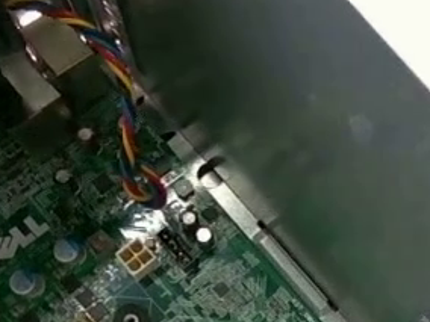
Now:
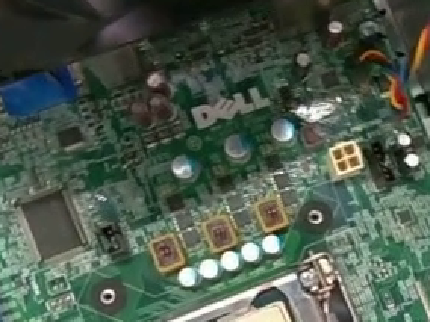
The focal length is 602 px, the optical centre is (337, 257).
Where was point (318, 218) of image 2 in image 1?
[134, 321]
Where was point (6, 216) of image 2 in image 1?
out of view
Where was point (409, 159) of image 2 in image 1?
[200, 235]
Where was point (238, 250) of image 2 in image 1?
out of view
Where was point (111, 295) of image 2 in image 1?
out of view
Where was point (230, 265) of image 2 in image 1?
out of view
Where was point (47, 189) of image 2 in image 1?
out of view
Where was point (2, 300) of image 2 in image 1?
out of view
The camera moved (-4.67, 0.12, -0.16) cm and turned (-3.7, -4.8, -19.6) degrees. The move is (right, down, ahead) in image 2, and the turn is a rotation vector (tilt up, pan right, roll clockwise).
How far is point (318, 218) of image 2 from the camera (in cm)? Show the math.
Same point in image 1: (134, 321)
Lens distortion: small
Without the rotation = (134, 321) rotated by (3.7, 4.8, 19.6) degrees = (185, 220)
Disparity in x = 185 - 318 = -133 px
Pixels from centre = 185 - 337 = -152 px
Depth = (focal length * move right - pixels from centre * move ahead) / disparity = (602 * (-4.67) - (-152) * (-0.16)) / (-133) = (-2811.34 - 24.32) / (-133) = -2835.66 / (-133) = 21.3 cm
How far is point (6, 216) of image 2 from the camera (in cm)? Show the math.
Same point in image 1: out of view, so can't triangulate
Depth ≈ 19.9 cm
